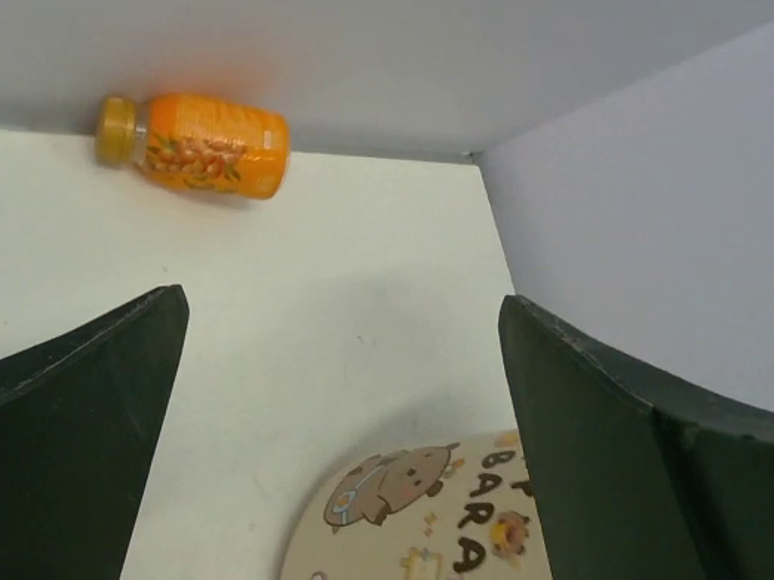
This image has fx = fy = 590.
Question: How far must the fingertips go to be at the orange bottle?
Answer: 24.4 centimetres

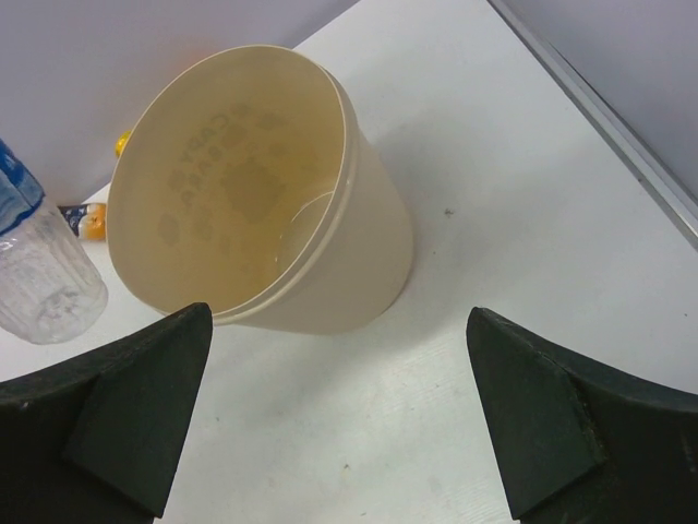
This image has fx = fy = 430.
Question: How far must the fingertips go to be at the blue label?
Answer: 22.2 centimetres

